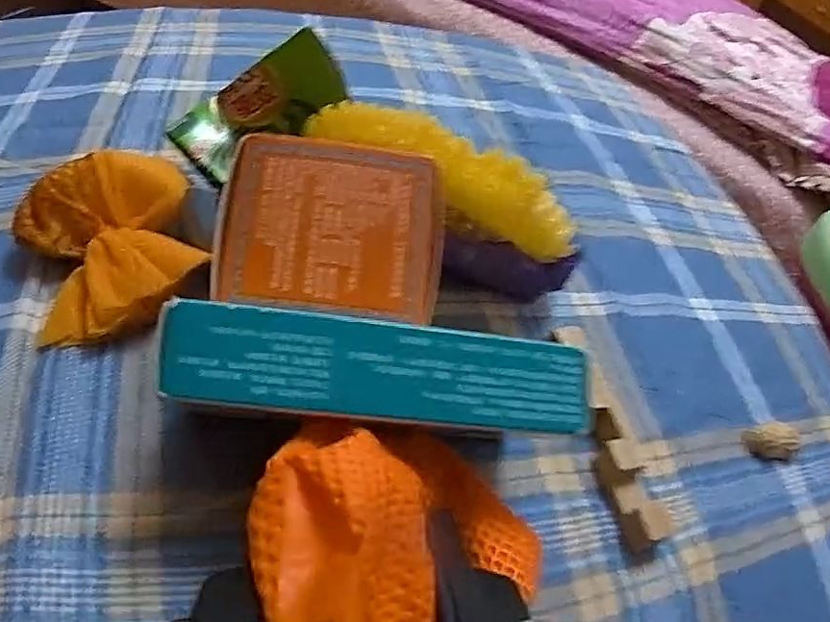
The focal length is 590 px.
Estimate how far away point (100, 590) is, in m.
0.12
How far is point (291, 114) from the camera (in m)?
0.19
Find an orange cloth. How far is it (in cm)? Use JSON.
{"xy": [93, 212], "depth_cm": 16.7}
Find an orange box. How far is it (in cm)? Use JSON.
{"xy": [323, 225], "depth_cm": 12.8}
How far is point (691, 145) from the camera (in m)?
0.62
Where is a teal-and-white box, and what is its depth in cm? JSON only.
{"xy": [227, 356], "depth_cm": 11.0}
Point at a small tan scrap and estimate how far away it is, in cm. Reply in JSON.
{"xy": [771, 442], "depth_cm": 17.9}
